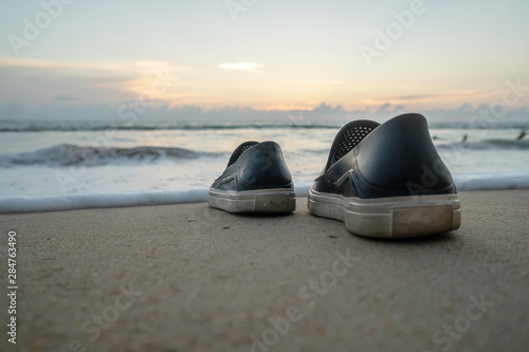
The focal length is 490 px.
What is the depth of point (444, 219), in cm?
41.2
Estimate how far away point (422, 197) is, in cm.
40.6
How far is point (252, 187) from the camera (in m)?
0.55
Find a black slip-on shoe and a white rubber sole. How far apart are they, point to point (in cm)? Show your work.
Black slip-on shoe: at (386, 181), depth ≈ 41.8 cm
White rubber sole: at (389, 214), depth ≈ 40.9 cm
Difference across the image ≈ 2.7 cm
Depth difference = 41.8 - 40.9 = 0.9 cm
Straight-line distance = √(difference across the image² + depth difference²) = √(2.7² + 0.9²) = 2.8 cm
